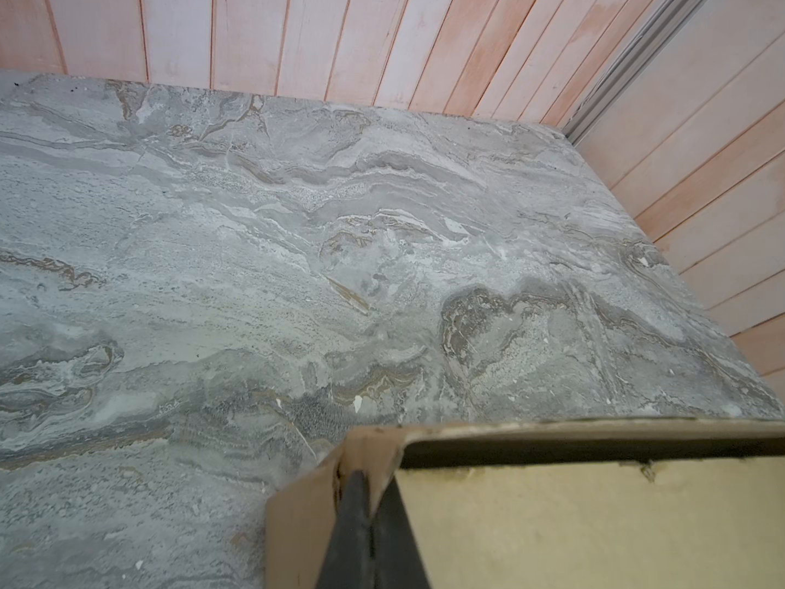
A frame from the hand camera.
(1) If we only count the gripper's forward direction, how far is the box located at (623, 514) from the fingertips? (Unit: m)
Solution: 0.016m.
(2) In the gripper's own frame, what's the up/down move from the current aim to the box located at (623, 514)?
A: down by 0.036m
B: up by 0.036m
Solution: A
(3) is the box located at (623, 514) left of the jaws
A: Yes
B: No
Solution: B
